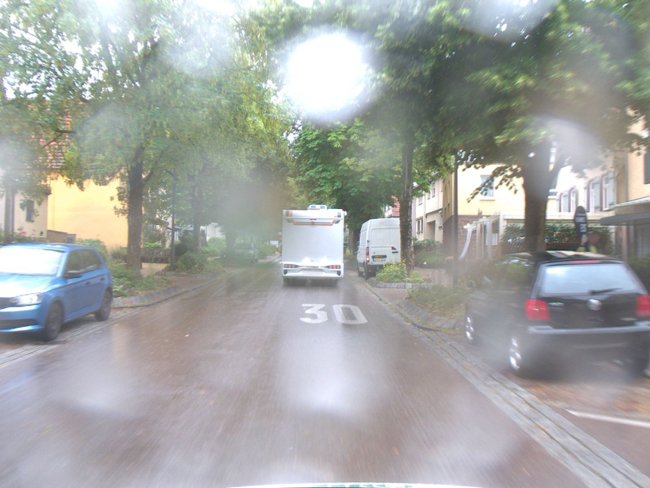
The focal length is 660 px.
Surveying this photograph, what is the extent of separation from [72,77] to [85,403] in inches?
529

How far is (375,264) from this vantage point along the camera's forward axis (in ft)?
89.0

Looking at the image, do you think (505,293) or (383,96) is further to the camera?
(383,96)

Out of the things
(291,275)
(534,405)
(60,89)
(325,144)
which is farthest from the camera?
(325,144)

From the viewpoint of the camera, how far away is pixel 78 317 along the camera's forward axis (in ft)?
37.8

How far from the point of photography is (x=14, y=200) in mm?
27374

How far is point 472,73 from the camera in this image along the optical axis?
10.6 meters

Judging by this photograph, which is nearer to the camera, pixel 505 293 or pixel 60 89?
pixel 505 293

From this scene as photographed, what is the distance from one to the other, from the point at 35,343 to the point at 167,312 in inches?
168

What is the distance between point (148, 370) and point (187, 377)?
58 centimetres

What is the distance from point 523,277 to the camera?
297 inches

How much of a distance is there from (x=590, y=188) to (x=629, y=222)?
4.53 m

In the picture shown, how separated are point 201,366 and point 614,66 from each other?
23.6 ft

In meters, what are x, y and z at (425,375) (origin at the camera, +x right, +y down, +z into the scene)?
(1.17, 1.47, 7.69)

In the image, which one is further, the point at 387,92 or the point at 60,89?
the point at 60,89

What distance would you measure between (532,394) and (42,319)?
7259 millimetres

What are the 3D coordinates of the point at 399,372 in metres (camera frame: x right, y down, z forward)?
(0.91, 1.49, 7.97)

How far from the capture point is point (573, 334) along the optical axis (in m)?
7.38

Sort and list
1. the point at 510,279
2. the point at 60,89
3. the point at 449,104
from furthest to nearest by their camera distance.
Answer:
the point at 60,89 → the point at 449,104 → the point at 510,279

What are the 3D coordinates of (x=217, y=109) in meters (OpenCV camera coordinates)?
(-2.71, -3.23, 16.58)

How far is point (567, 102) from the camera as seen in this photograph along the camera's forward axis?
9.46m

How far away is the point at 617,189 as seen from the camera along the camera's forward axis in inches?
938

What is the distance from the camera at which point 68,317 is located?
36.4 feet
